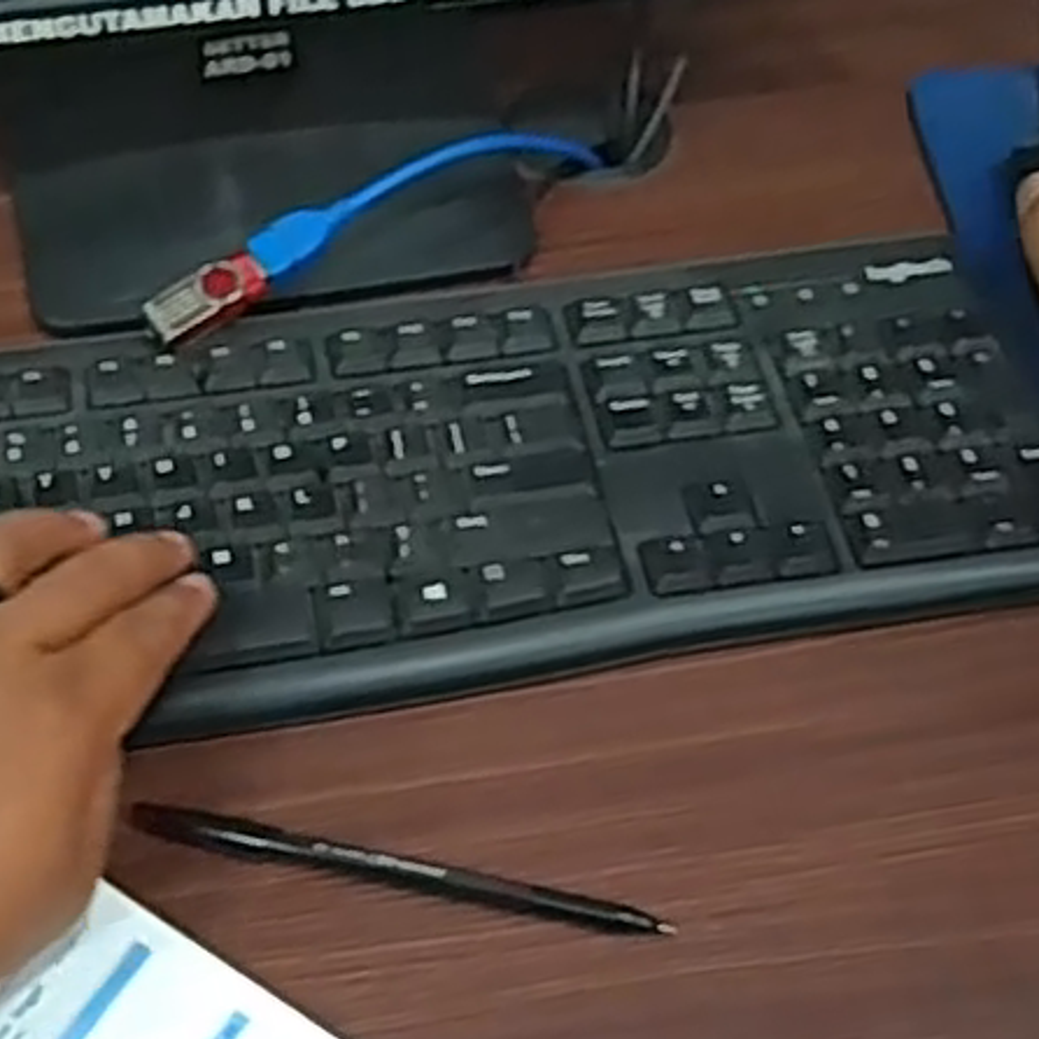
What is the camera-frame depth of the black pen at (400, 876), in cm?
39.1
